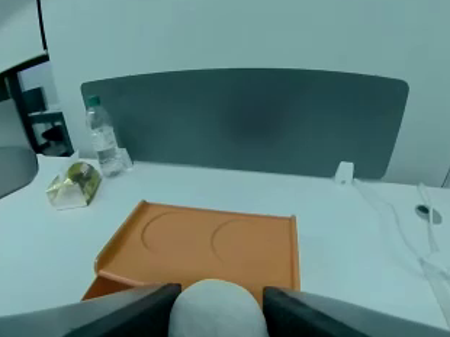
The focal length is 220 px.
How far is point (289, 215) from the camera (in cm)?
43.9
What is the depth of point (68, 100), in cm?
93.1
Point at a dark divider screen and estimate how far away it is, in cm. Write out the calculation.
Location: (248, 114)
Endpoints: (239, 170), (246, 68)
Size in pixels = √((246 − 239)² + (170 − 68)²) = 102 px
Physical size ≈ 25.1 cm
Depth = focal length × physical size ÷ size in pixels = 220 × 25.1 ÷ 102 = 54.1 cm
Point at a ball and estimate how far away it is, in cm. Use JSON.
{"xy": [219, 336], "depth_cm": 7.8}
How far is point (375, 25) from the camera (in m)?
0.504
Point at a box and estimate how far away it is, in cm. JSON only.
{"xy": [198, 247], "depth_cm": 28.7}
